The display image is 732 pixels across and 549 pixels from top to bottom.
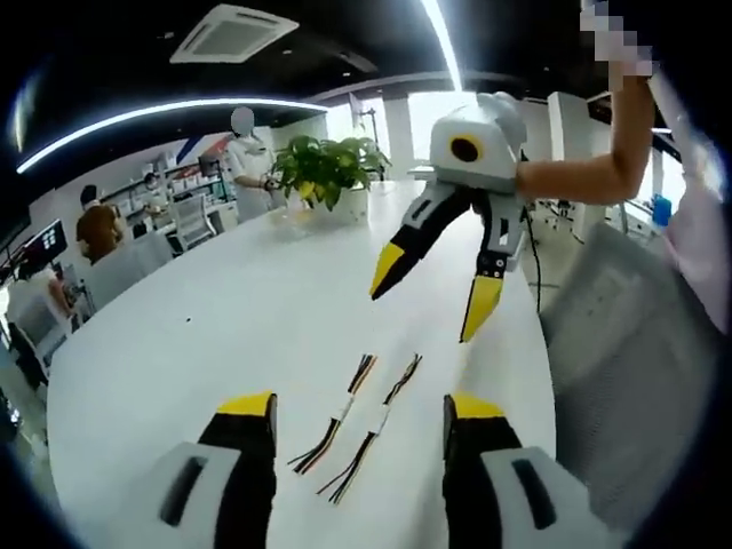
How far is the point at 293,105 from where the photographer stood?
4.58 meters

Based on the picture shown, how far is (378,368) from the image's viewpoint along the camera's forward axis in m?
0.27

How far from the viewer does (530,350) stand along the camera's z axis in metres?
0.24

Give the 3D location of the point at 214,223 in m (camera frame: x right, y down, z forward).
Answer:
(-2.279, -0.894, 3.064)

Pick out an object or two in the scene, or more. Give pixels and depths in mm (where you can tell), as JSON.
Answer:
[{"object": "potted plant", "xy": [326, 172], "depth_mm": 672}, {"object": "white table", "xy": [172, 343], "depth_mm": 323}, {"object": "grey mesh chair", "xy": [618, 343]}]

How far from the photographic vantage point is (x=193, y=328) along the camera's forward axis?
1.184ft

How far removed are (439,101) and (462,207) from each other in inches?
231.99

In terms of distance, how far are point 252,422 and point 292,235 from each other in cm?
76.2

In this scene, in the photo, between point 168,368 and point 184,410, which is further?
point 168,368

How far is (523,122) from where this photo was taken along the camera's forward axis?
0.13 metres

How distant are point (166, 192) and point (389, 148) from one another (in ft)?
16.67

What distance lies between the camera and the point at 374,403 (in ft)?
0.73

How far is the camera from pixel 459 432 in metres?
0.07

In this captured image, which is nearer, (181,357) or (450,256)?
(181,357)

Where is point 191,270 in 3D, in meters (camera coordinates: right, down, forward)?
(-0.562, -0.040, 0.636)

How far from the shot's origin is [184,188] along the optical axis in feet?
12.51

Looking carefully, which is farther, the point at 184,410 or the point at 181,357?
the point at 181,357

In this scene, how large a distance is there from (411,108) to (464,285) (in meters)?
5.85
